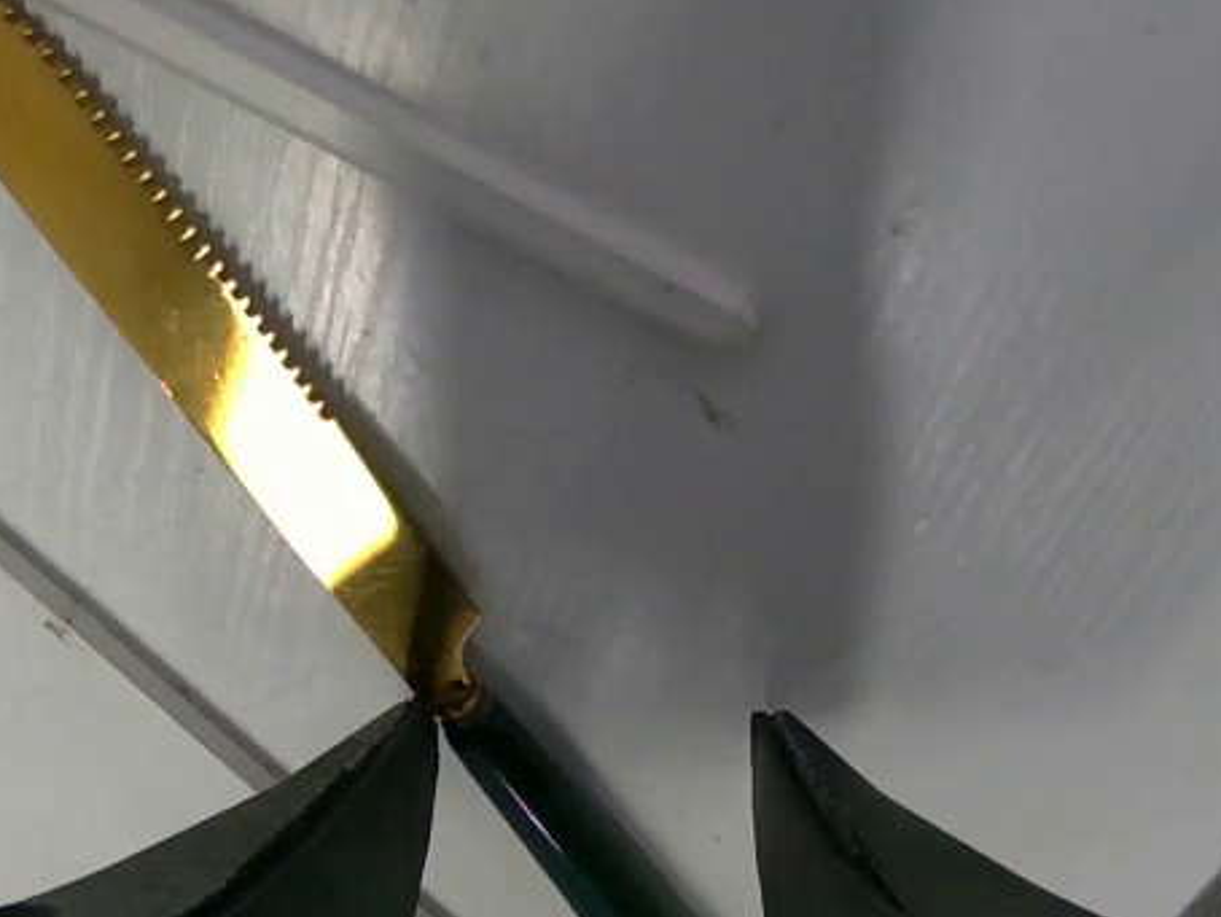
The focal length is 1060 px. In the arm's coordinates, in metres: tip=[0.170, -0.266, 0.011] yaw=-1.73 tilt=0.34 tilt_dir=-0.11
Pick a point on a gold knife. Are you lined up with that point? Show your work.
Gold knife: pixel (100, 197)
Where the gripper would land: (591, 699)
Error right in the picture ≈ -0.053 m
Error up in the picture ≈ 0.071 m
Picture right, in the arm's axes = (cos(yaw), sin(yaw)) = (cos(-1.73), sin(-1.73)) = (-0.159, -0.987)
Picture up, in the arm's axes = (-sin(yaw), cos(yaw)) = (0.987, -0.159)
Move = error right × picture right + error up × picture up = -0.053 × (-0.159, -0.987) + 0.071 × (0.987, -0.159) = (0.079, 0.041) m
Target = tip + move = (0.170, -0.266) + (0.079, 0.041) = (0.249, -0.225) m
Length of the move = √(0.079² + 0.041²) = 0.089 m
Lined up (within 0.02 m)? 0.089 ≥ 0.02, so no
